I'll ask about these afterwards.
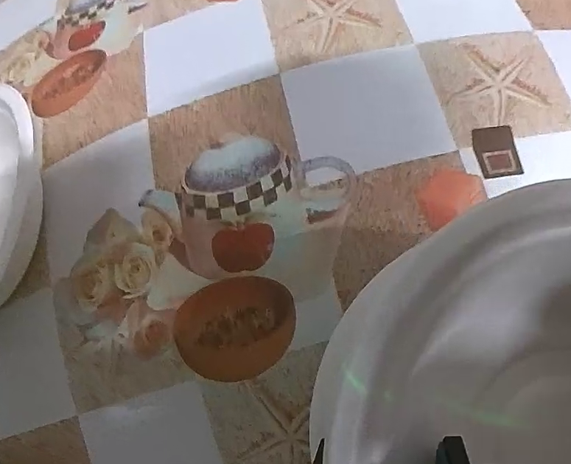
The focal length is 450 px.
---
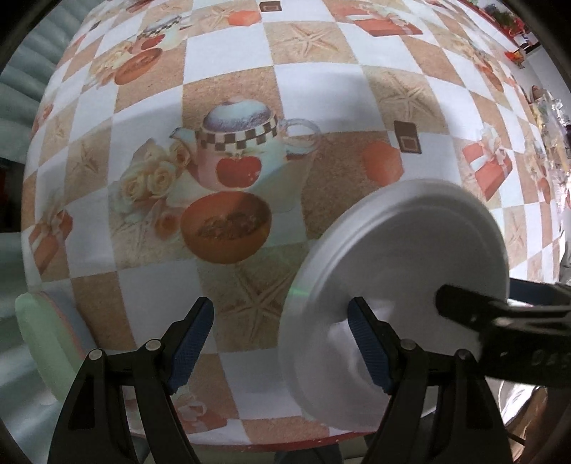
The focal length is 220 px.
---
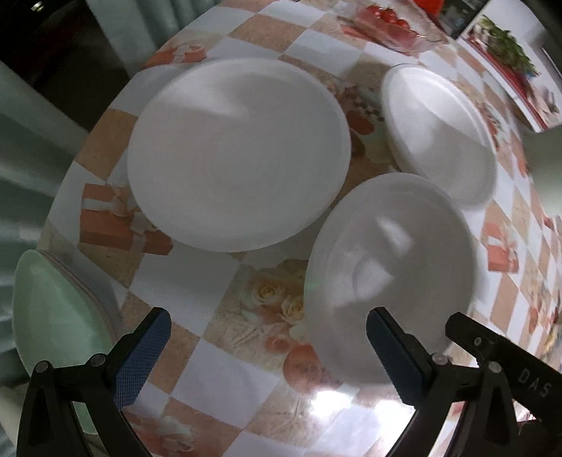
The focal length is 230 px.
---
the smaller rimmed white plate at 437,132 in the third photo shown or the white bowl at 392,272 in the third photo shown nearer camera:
The white bowl
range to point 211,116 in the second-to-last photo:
11.8 cm
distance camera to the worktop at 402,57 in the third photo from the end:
20.1 cm
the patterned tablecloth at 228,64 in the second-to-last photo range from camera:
11.5 cm
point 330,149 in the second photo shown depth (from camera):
12.0 cm
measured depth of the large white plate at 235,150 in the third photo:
16.7 cm
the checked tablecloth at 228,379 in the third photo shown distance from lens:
14.4 cm
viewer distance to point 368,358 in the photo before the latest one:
8.1 cm
